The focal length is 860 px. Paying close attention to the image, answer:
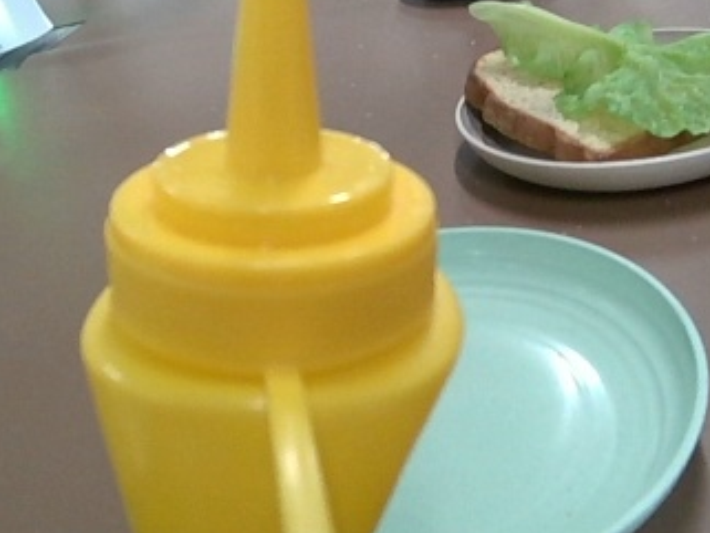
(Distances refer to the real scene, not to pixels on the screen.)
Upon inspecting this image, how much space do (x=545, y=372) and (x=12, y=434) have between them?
0.754 feet

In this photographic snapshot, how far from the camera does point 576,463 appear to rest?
282mm

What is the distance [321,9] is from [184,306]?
86.3 cm

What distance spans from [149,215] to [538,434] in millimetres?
232

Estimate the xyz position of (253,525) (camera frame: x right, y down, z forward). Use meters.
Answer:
(-0.011, 0.027, 0.092)

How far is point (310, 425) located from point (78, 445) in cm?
30.4

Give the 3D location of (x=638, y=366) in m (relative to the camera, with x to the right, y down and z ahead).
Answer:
(0.101, 0.035, 0.309)

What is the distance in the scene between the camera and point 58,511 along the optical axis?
32.9 cm

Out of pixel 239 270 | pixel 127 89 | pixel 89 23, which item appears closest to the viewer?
pixel 239 270

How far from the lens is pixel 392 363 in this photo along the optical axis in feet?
0.294

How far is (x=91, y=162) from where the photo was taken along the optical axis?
64.8cm

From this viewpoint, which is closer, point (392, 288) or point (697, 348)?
point (392, 288)

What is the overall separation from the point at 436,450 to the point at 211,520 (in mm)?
216

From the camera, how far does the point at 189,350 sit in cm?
8.7

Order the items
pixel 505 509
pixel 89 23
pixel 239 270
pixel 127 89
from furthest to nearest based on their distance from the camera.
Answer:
pixel 89 23 > pixel 127 89 > pixel 505 509 > pixel 239 270

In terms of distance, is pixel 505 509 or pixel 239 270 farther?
pixel 505 509

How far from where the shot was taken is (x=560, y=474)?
11.00 inches

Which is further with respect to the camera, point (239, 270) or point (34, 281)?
point (34, 281)

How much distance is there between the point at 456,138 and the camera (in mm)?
543

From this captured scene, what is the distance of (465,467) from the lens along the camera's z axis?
0.958 feet

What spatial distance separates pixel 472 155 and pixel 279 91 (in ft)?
1.438

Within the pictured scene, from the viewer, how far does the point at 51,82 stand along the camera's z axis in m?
0.879

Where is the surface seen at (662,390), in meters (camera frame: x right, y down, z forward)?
(0.104, 0.042, 0.293)
